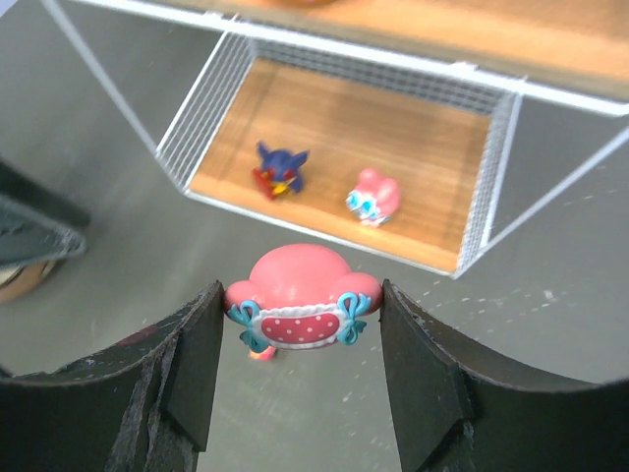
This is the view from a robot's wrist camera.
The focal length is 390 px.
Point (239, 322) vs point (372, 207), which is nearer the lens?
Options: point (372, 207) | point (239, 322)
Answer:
point (239, 322)
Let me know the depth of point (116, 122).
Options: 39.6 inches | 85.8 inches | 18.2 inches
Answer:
18.2 inches
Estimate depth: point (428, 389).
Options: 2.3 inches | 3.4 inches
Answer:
3.4 inches
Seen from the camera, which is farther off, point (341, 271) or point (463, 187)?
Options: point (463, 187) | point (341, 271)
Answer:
point (463, 187)
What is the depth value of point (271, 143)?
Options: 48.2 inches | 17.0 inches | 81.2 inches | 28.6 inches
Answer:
17.0 inches
